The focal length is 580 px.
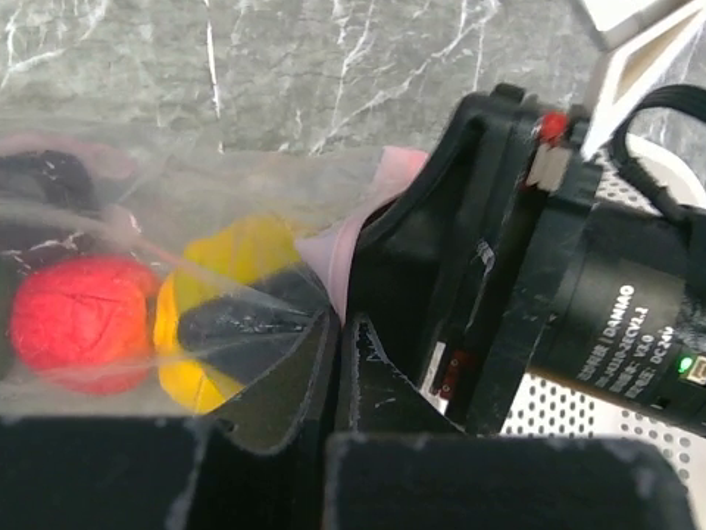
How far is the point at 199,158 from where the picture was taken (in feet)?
1.162

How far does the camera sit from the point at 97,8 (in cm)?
33.4

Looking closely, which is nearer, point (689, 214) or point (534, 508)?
point (534, 508)

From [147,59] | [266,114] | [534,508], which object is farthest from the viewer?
[266,114]

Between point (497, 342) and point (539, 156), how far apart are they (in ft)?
0.153

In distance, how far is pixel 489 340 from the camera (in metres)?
0.150

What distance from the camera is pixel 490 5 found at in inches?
17.93

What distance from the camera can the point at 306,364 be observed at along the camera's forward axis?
0.104 metres

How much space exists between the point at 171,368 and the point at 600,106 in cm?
21.2

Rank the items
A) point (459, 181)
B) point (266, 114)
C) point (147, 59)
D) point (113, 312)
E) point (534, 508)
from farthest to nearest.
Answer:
point (266, 114) → point (147, 59) → point (113, 312) → point (459, 181) → point (534, 508)

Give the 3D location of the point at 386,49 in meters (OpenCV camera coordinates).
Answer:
(0.024, -0.156, 0.413)

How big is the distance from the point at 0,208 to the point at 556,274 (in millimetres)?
283

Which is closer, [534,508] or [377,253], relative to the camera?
[534,508]

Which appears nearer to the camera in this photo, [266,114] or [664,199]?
[664,199]

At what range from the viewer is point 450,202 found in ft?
0.455

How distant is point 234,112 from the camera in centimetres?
36.5

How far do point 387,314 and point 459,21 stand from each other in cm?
36.0

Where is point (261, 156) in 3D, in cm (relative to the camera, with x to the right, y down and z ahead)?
(-5.9, -6.9, 37.0)

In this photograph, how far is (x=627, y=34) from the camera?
13.3 centimetres

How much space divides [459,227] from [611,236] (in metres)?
0.047

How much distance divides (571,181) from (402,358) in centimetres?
6.3

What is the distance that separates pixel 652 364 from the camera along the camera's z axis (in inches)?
5.75

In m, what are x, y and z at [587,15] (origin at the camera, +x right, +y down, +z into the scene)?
(0.056, -0.060, 0.134)
